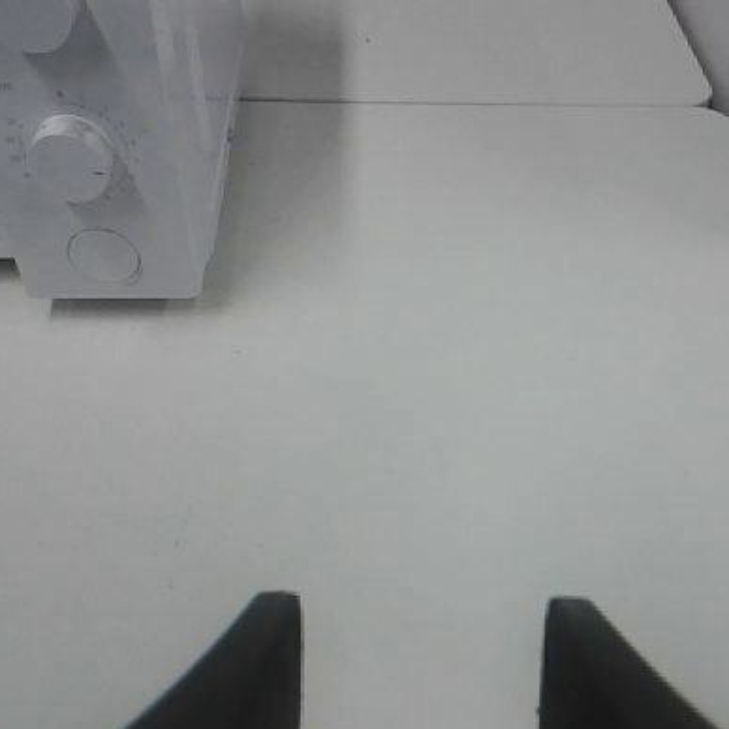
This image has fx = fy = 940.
To grasp the round button at pixel x=104, y=254, the jaws have to slide left.
The TCP must translate sideways to align with the microwave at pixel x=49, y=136, by 0.163 metres to the left.
Ignoring sideways offset, the round button at pixel x=104, y=254 is ahead of the fingertips along the gripper's pointing direction by 0.390 metres.
Looking down the gripper's axis, the fingertips are behind the microwave by 0.344 metres.
Aiming the end effector at the microwave requires, in the camera image, a move up.
